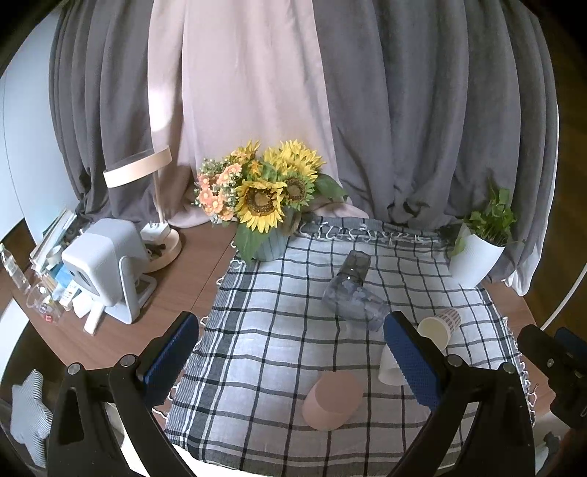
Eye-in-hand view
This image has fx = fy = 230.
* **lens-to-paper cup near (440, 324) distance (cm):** 31.6
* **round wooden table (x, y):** round wooden table not found
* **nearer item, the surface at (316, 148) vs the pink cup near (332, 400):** pink cup near (332, 400)
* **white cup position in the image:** (389, 367)
